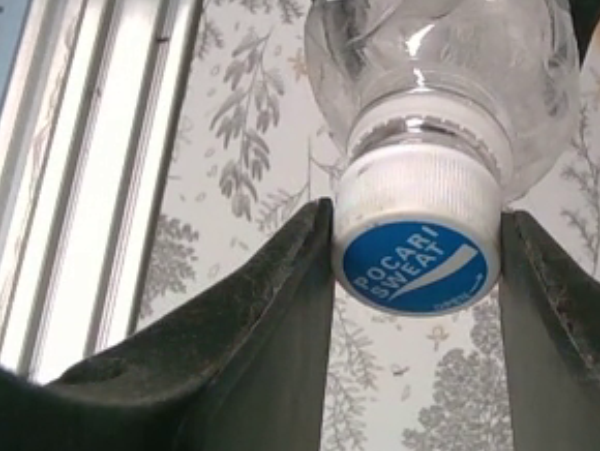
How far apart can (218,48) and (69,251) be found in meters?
0.135

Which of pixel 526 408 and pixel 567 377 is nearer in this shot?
pixel 567 377

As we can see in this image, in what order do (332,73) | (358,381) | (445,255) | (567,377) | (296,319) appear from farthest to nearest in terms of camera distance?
1. (358,381)
2. (332,73)
3. (445,255)
4. (296,319)
5. (567,377)

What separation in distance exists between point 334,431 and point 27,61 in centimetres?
26.0

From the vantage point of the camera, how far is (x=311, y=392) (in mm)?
122

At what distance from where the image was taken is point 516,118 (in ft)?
0.537

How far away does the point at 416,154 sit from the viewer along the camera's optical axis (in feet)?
0.454

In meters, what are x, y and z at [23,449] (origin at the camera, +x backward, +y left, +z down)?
(-0.046, 0.014, 0.011)

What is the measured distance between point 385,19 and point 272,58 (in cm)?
30.9

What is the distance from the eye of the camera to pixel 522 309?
4.37 inches

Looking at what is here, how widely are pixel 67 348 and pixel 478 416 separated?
0.214m

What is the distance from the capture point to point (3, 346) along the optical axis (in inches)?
17.43

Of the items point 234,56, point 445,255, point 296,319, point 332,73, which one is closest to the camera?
point 296,319

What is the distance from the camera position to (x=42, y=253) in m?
0.450

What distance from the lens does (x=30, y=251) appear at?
450mm

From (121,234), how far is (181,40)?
114 millimetres

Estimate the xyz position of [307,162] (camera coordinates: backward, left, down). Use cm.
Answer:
(-45.7, -0.5, -3.6)

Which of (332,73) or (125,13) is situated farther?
(125,13)

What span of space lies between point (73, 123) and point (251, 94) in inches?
3.79

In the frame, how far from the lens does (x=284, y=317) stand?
9.7cm

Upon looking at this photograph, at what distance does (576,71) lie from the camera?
0.183 meters

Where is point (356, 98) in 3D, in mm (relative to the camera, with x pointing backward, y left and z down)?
(-167, -12, -26)

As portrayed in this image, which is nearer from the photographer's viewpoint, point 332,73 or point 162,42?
point 332,73
